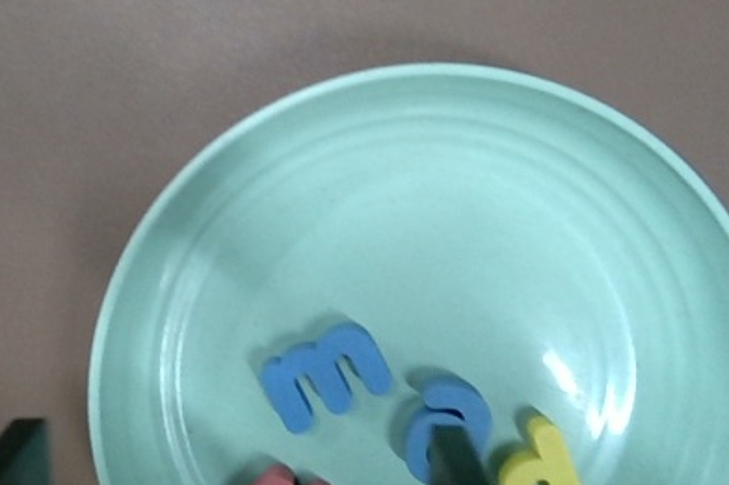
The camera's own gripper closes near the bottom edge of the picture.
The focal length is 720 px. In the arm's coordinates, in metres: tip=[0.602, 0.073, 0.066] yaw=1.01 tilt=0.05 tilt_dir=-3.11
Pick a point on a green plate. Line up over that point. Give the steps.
Green plate: pixel (516, 240)
Spot straight below the gripper: (257, 381)
Error right in the picture ≈ 0.082 m
Error up in the picture ≈ 0.043 m
Picture right, in the arm's axes = (cos(yaw), sin(yaw)) = (cos(1.01), sin(1.01)) = (0.532, 0.847)
Picture up, in the arm's axes = (-sin(yaw), cos(yaw)) = (-0.847, 0.532)
Move = error right * picture right + error up * picture up = 0.082 * (0.532, 0.847) + 0.043 * (-0.847, 0.532) = (0.007, 0.092) m
New position = tip + move = (0.602, 0.073) + (0.007, 0.092) = (0.609, 0.165) m
Length of the move = sqrt(0.007^2 + 0.092^2) = 0.092 m
Lined up already (within 0.02 m)? 0.092 >= 0.02, so no
